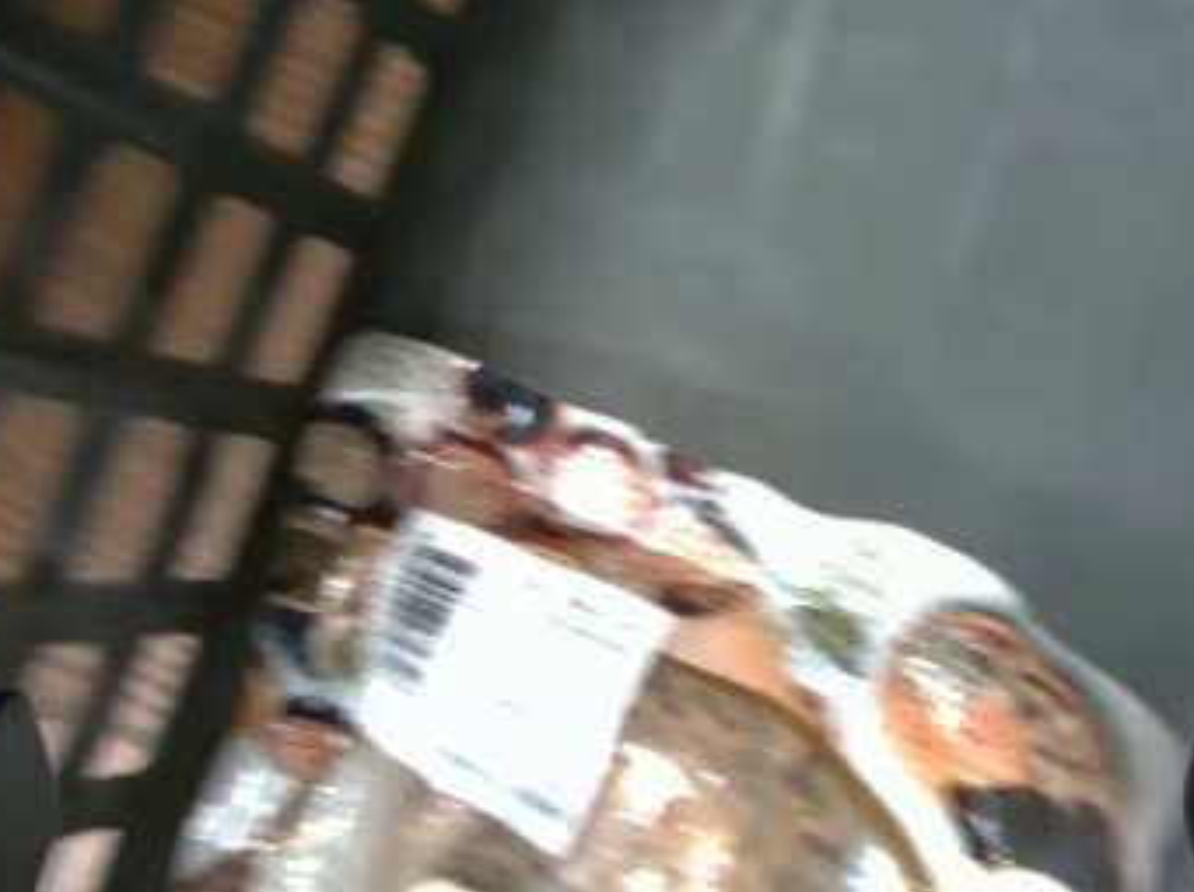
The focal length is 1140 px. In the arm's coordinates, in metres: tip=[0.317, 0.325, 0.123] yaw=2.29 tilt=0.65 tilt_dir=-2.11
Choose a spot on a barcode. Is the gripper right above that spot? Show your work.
Barcode: pixel (432, 575)
Where the gripper would land: (735, 657)
Offset right in the image ≈ -0.051 m
Offset up in the image ≈ 0.011 m
Image right, in the arm's axes = (cos(yaw), sin(yaw)) = (cos(2.29), sin(2.29)) = (-0.659, 0.752)
Image up, in the arm's axes = (-sin(yaw), cos(yaw)) = (-0.752, -0.659)
Move = offset right × image right + offset up × image up = -0.051 × (-0.659, 0.752) + 0.011 × (-0.752, -0.659) = (0.025, -0.046) m
Goal = tip + move = (0.317, 0.325) + (0.025, -0.046) = (0.342, 0.279) m
Distance to move = √(0.025² + (-0.046)²) = 0.052 m
Lined up (within 0.02 m)? 0.052 ≥ 0.02, so no
